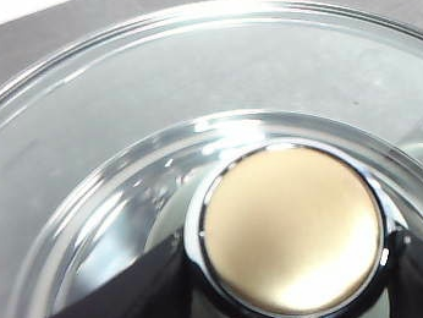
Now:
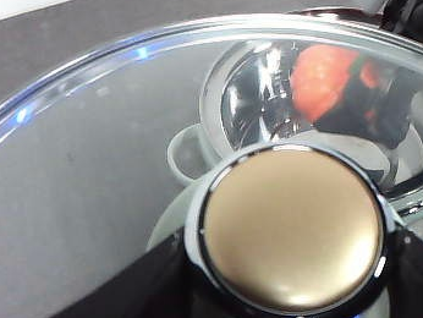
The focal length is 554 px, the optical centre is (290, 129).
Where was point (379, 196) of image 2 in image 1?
moved
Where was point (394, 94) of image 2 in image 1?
out of view
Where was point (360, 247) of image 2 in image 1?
moved
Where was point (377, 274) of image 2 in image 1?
moved
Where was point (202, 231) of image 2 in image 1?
moved
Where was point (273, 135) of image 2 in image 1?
out of view
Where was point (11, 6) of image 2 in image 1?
out of view
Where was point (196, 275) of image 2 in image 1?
on the gripper
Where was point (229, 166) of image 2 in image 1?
moved
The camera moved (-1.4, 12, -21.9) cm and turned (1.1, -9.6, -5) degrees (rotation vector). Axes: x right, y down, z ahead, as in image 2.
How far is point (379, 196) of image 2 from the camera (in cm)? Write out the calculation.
Match in image 1: it moved, so can't triangulate
Depth by eye ≈ 11.6 cm
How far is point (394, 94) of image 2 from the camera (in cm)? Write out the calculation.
Match in image 1: out of view, so can't triangulate
Depth by eye ≈ 21.1 cm
